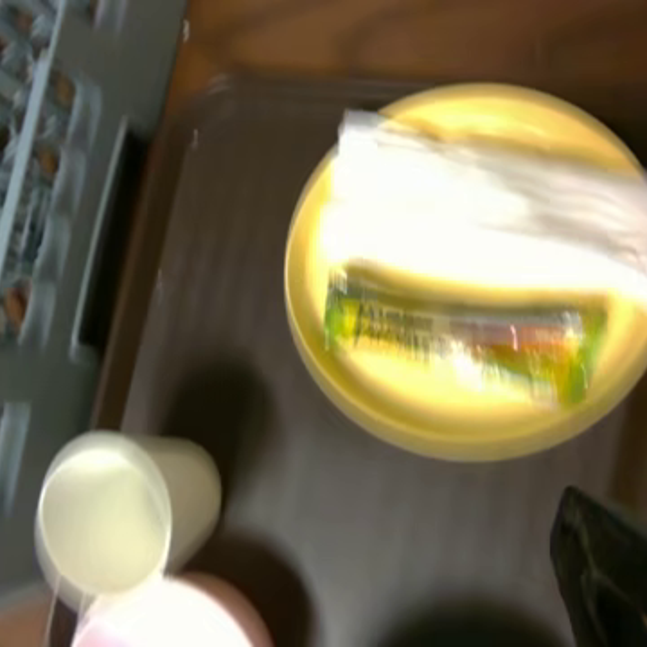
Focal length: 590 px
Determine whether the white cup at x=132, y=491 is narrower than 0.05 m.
No
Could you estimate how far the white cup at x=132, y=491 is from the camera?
About 11.7 in.
